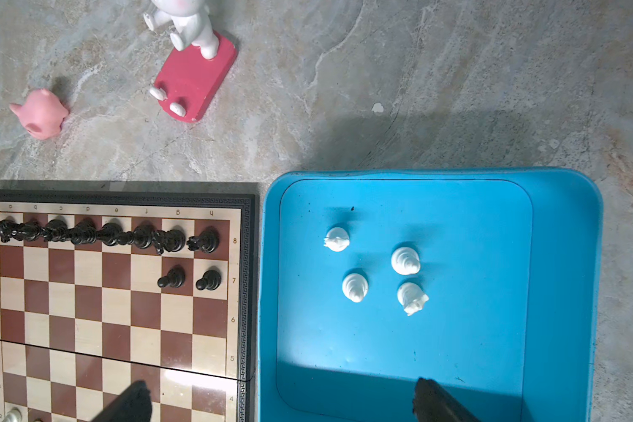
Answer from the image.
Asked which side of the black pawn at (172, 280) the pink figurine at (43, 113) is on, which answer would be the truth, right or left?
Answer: left
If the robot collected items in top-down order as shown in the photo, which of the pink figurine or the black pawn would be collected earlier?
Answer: the pink figurine
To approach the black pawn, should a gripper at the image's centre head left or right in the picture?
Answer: left
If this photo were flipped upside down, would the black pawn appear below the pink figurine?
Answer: no
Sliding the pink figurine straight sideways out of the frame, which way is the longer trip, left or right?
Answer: right
